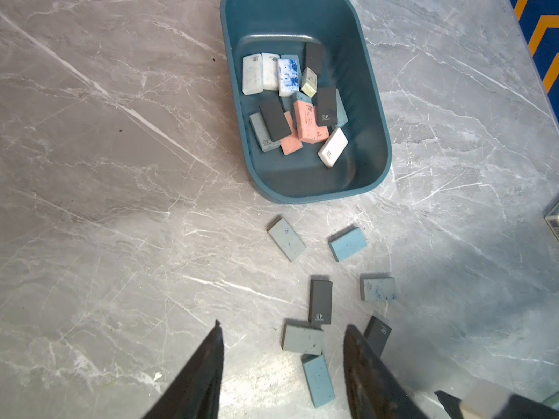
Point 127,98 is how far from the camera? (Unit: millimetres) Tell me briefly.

Looking through the camera, point 127,98 is about 274mm away.

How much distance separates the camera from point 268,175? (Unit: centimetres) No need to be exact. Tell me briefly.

The camera is separated from point 268,175 by 29cm.

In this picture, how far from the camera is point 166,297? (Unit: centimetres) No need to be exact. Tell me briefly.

Point 166,297 is at a depth of 25cm.

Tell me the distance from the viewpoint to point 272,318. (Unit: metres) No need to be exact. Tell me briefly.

The estimated depth of point 272,318 from the camera is 0.27m.

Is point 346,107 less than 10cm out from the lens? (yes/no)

no

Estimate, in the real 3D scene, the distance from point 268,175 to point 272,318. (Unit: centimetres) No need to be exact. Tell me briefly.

The Euclidean distance from point 268,175 to point 272,318 measures 16cm.

